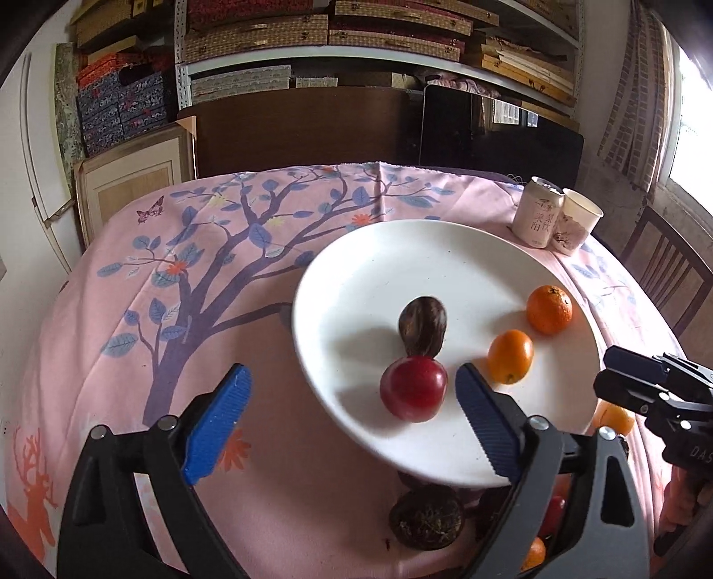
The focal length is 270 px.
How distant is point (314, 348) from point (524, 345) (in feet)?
0.454

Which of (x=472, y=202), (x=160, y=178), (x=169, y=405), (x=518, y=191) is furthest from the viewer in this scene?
(x=160, y=178)

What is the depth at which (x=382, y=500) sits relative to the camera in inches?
4.91

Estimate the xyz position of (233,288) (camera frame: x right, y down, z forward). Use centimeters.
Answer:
(-11.1, -0.5, 23.9)

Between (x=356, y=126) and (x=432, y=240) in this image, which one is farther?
(x=356, y=126)

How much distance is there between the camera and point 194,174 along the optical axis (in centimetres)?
82.5

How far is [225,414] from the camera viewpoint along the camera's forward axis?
0.084m

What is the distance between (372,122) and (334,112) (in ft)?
0.492

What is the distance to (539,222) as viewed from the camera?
0.986 ft

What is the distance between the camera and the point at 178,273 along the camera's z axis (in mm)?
253

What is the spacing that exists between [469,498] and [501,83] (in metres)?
1.416

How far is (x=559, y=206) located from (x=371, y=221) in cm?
26.2

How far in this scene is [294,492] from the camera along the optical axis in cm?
12.6

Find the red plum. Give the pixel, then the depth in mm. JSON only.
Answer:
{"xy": [413, 389], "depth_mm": 135}

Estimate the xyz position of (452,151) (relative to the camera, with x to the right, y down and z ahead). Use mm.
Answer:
(400, -568, 938)

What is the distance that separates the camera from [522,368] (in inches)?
5.94

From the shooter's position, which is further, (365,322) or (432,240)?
(432,240)

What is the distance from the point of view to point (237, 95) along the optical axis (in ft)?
2.468
